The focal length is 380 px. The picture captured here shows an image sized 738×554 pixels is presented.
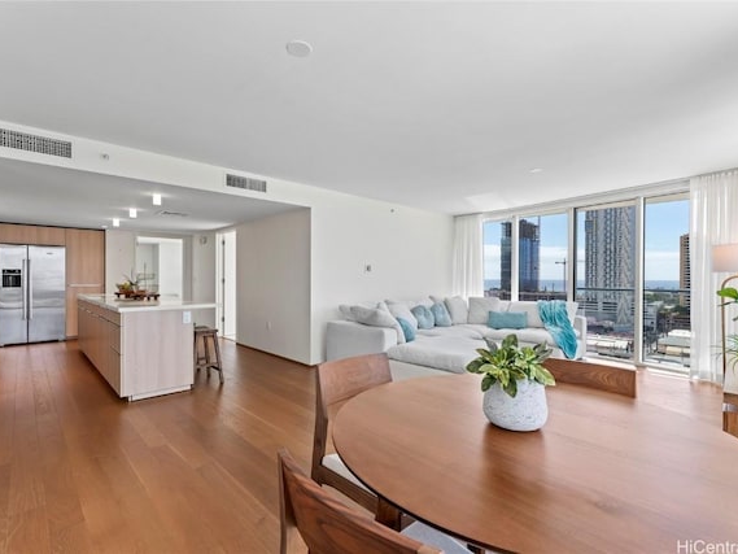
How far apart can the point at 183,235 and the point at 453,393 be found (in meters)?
8.17

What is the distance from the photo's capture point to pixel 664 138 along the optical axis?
3.37m

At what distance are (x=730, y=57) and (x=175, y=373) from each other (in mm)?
4920

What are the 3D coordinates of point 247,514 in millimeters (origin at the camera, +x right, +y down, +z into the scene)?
(-623, 1215, 1951)

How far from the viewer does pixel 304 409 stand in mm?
3454

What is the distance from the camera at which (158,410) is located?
3409 millimetres

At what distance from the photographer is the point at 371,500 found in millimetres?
1260

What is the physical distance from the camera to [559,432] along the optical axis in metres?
1.12

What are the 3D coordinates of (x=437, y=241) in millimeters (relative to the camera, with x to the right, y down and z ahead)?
(1284, -649, 7115)

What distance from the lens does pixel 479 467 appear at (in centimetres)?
91

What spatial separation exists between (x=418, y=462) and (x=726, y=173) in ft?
18.1

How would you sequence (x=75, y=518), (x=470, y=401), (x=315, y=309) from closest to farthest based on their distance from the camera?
1. (x=470, y=401)
2. (x=75, y=518)
3. (x=315, y=309)

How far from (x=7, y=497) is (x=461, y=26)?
3.42 metres

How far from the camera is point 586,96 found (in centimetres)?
258

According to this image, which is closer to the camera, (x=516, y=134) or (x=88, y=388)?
(x=516, y=134)

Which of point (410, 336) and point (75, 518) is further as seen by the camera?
point (410, 336)

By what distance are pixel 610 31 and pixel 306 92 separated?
5.68 ft

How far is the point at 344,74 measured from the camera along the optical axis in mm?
2305

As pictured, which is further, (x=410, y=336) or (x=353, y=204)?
(x=353, y=204)

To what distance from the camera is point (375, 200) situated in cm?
598

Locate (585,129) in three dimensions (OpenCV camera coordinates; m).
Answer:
(1.78, -1.22, 3.15)

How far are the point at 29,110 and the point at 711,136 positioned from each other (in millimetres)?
5485

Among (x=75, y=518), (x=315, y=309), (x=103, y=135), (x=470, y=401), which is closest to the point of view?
(x=470, y=401)
